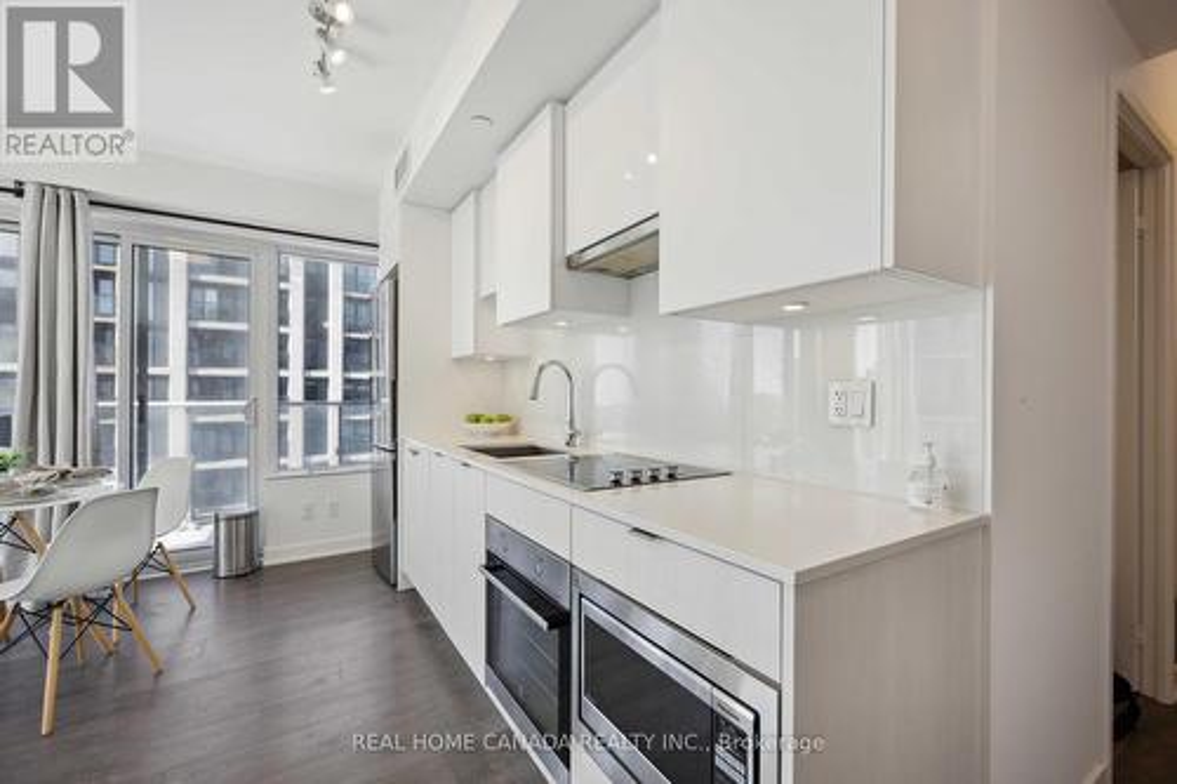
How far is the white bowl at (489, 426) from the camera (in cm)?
301.2
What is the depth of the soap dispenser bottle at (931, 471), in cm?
114.4
